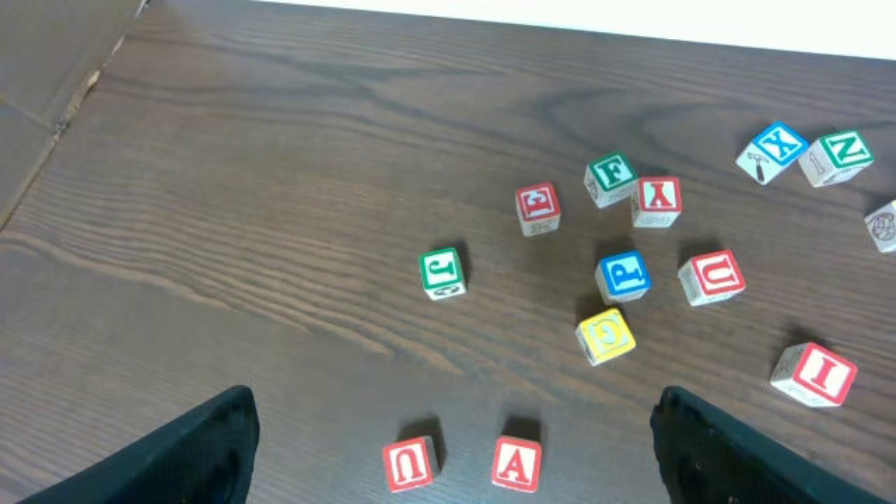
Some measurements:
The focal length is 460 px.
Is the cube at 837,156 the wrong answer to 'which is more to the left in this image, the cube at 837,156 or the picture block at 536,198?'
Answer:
yes
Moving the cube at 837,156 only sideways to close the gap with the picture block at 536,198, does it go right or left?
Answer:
left
